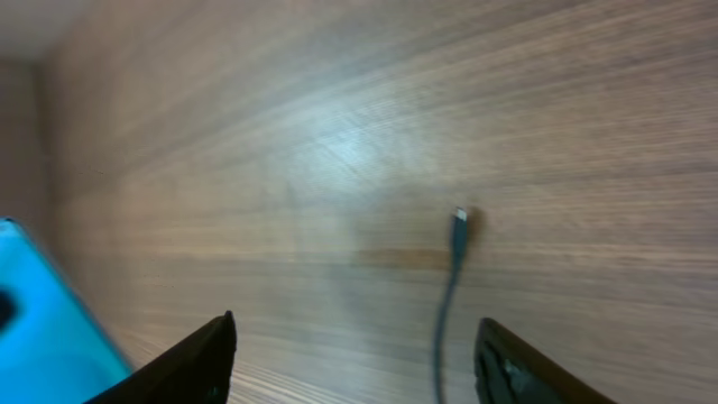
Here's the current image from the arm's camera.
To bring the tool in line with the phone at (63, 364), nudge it left.
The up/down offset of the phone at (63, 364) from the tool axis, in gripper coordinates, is 6.5 centimetres down.
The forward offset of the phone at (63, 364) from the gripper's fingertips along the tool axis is 4.6 centimetres.
